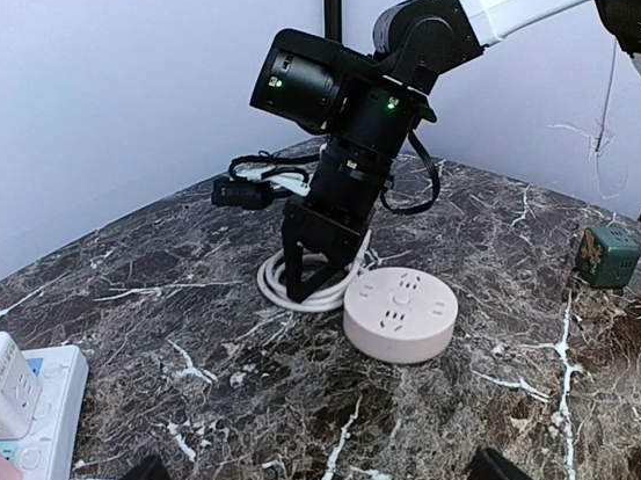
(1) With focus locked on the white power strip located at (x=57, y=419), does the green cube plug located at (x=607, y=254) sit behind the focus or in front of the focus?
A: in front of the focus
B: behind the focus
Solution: B
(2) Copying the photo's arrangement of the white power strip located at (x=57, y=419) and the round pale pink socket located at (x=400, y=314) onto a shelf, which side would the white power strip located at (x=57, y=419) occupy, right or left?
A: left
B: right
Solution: A
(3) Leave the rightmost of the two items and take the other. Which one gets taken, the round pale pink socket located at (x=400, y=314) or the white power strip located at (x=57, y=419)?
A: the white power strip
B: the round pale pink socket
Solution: A
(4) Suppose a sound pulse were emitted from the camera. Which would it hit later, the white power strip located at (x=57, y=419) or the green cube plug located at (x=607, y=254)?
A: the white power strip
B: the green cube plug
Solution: B
